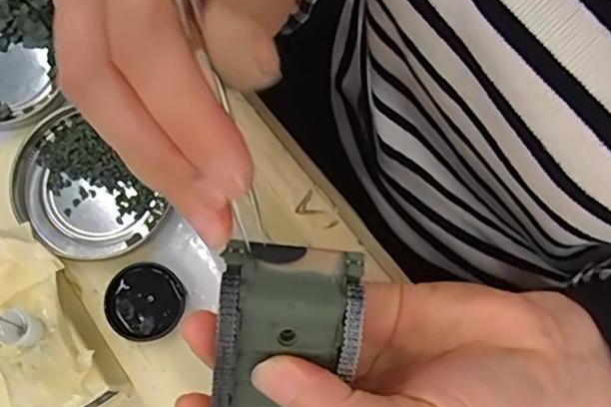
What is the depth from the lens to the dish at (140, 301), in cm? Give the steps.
Edge pixels: (103, 301), (186, 301)
Real span parallel to the image plane ≈ 3.8 cm
Apparent span = 186 - 103 = 83 px
Focal length ≈ 590 px
Distance from the camera = focal length * real span / apparent span = 590 * 3.8 / 83 = 27.0 cm
